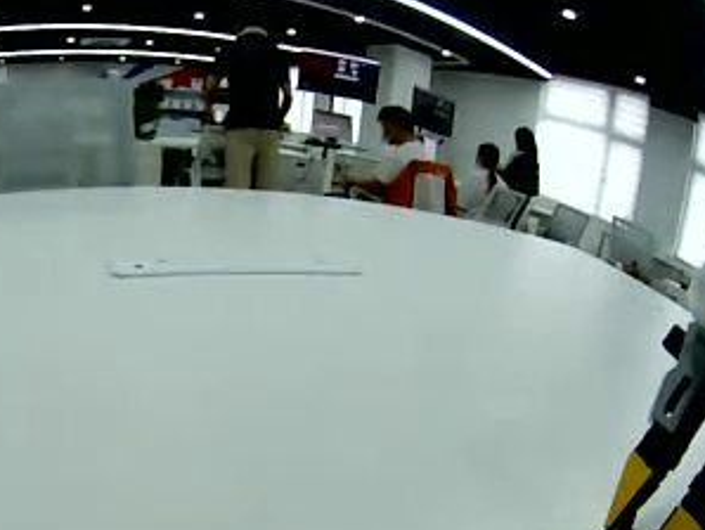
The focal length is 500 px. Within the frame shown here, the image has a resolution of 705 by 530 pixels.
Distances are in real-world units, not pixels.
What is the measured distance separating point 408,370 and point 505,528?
0.166 m

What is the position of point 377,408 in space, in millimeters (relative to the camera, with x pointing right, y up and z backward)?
(17, -90, -315)

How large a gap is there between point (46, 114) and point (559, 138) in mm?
6511

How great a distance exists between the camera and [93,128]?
42.19 inches

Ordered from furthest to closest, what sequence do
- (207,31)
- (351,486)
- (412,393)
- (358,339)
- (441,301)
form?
(207,31)
(441,301)
(358,339)
(412,393)
(351,486)

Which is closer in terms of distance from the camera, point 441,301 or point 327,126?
point 441,301

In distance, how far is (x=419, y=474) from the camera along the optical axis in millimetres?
258

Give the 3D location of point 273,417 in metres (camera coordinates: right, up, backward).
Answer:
(-0.045, -0.088, -0.277)

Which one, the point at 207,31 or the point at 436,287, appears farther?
the point at 207,31

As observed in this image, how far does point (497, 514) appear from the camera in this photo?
240mm

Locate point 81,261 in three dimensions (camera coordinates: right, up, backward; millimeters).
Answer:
(-280, 14, -476)

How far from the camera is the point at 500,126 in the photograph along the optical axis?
6.917 meters

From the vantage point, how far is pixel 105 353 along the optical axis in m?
0.302

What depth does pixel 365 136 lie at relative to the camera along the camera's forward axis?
6315mm

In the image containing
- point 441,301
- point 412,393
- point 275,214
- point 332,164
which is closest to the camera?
point 412,393

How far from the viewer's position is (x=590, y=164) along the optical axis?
5.951 metres

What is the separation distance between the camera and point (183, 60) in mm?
6121

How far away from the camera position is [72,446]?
0.681 feet

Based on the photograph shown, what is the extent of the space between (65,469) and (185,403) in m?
0.088

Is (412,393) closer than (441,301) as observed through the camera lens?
Yes

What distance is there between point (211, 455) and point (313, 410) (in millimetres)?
79

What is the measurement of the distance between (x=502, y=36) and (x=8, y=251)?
6392mm

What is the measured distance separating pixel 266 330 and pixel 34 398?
0.193 meters
